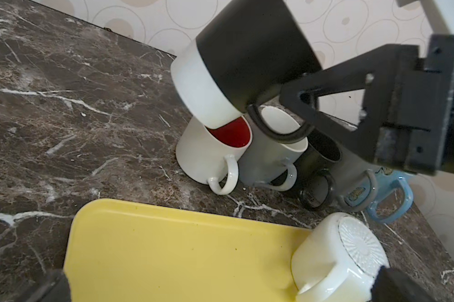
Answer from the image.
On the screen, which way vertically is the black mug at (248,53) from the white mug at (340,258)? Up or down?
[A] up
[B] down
A
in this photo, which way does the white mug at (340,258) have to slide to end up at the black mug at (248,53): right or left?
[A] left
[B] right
A
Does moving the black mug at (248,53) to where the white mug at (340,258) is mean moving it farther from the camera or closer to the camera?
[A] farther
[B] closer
A
